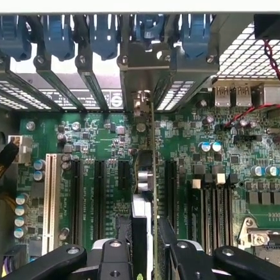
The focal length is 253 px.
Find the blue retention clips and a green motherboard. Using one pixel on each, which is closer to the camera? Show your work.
Blue retention clips: at (104, 36), depth ≈ 10.8 cm
Green motherboard: at (104, 139), depth ≈ 22.6 cm
Depths: 10.8 < 22.6
Closer: blue retention clips
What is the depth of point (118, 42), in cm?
11.8
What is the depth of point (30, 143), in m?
0.222
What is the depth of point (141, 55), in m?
0.120
